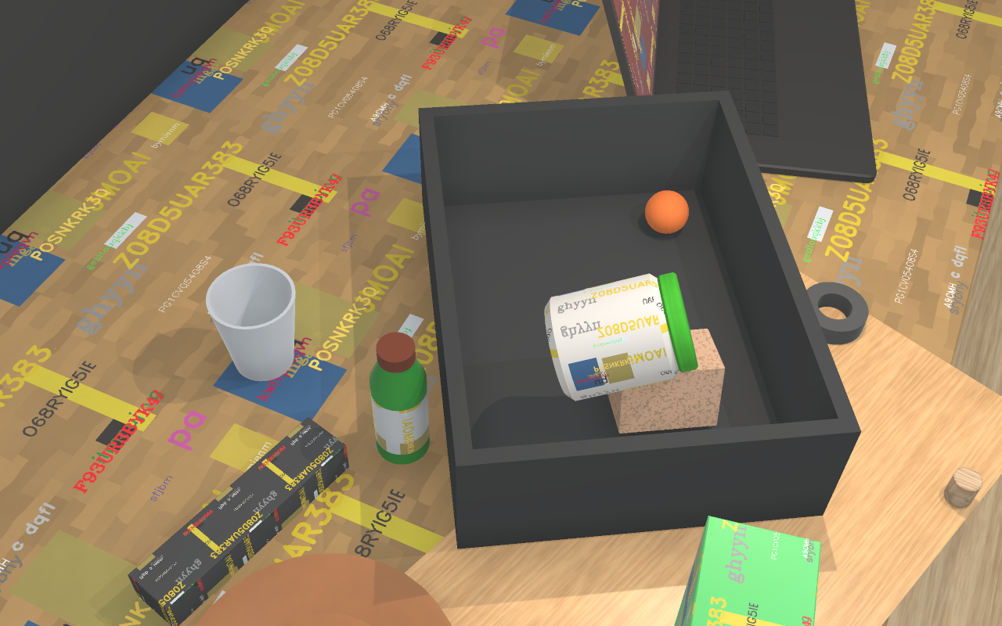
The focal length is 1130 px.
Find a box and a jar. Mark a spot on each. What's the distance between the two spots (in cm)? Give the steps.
Box: pixel (239, 522), depth ≈ 87.6 cm
Jar: pixel (619, 336), depth ≈ 85.2 cm
Offset in the image plane ≈ 32.5 cm
Depth offset = 87.6 − 85.2 = 2.4 cm
Distance = √(offset in the image plane² + depth offset²) = √(32.5² + 2.4²) = 32.6 cm
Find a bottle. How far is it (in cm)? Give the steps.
Pixel: (399, 401)
Opposite edges: (371, 400), (427, 396)
Size in pixels = √((427 − 371)² + (400 − 396)²) = 56 px
Physical size ≈ 4.4 cm
Distance = focal length × physical size ÷ size in pixels = 1130 × 4.4 ÷ 56 = 88.8 cm
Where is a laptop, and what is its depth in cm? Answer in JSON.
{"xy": [765, 72], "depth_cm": 129.2}
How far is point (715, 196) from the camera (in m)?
1.12
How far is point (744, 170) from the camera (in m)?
1.02
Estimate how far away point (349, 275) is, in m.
1.09
